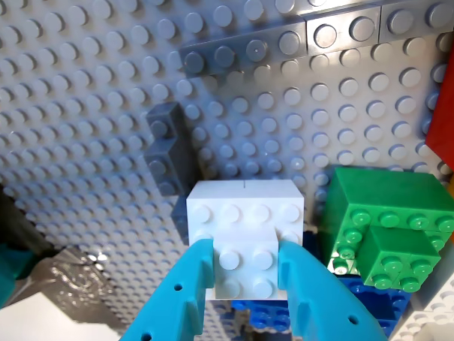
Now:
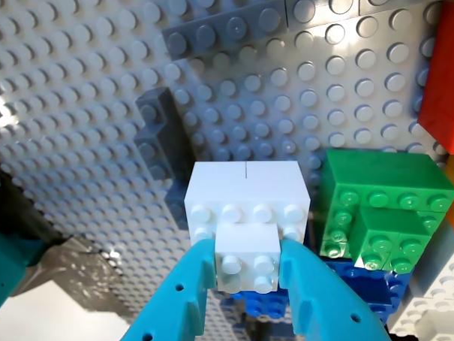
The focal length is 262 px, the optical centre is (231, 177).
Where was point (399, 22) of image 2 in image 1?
[413, 49]
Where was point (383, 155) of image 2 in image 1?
[389, 174]
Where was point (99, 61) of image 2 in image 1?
[107, 74]
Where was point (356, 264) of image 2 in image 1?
[365, 283]
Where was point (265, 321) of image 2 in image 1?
[262, 331]
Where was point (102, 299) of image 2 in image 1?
[93, 310]
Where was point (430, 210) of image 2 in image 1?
[437, 230]
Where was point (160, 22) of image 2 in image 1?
[174, 39]
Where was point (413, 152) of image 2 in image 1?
[418, 172]
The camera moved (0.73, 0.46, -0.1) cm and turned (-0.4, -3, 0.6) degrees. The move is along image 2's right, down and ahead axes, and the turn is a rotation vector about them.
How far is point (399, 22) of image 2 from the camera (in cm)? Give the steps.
Same point in image 1: (413, 49)
Lens distortion: small
Corrected for the turn = (413, 49) rotated by (0.4, 3, -0.6) degrees = (433, 40)
Shift in x = 433 - 399 = 34 px
Pixels from centre = 433 - 231 = 202 px
Depth = (focal length * move right - pixels from centre * move ahead) / shift = (262 * 0.73 - 202 * (-0.1)) / 34 = (191.26 - (-20.2)) / 34 = 211.46 / 34 = 6.2 cm
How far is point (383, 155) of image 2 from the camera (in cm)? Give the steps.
Same point in image 1: (389, 174)
Lens distortion: small
Corrected for the turn = (389, 174) rotated by (0.4, 3, -0.6) degrees = (408, 170)
Shift in x = 408 - 383 = 25 px
Pixels from centre = 408 - 231 = 177 px
Depth = (focal length * move right - pixels from centre * move ahead) / shift = (262 * 0.73 - 177 * (-0.1)) / 25 = (191.26 - (-17.7)) / 25 = 208.96 / 25 = 8.4 cm
